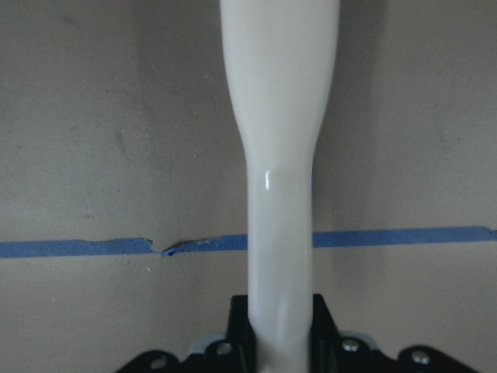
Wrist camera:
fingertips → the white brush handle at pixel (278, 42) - 4.5 inches
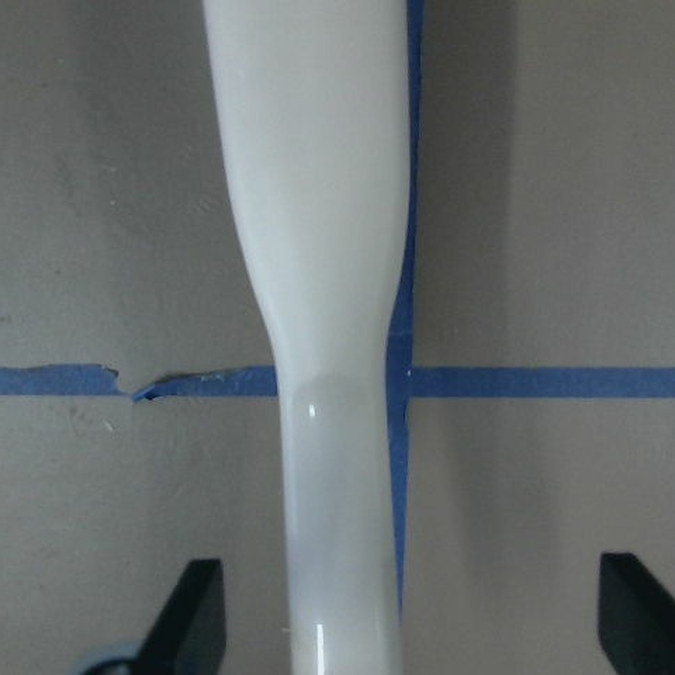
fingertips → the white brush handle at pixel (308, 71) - 4.6 inches
